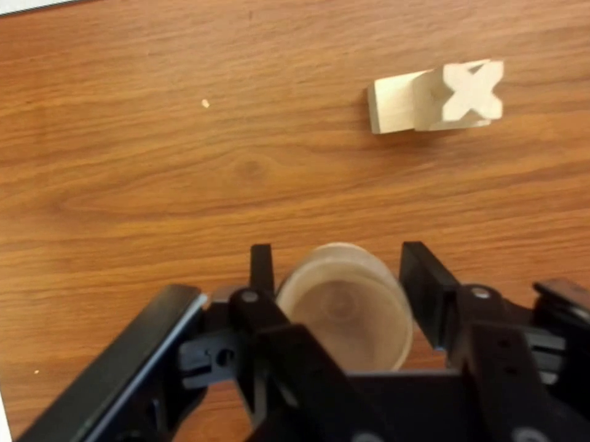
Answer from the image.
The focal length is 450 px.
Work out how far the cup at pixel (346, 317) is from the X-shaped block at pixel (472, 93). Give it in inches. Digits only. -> 5.0
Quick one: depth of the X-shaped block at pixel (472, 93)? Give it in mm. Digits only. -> 215
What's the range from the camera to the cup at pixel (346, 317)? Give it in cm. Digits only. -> 15.7
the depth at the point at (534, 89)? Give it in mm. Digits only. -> 281
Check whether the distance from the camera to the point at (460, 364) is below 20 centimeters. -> yes
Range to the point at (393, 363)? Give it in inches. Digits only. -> 6.1
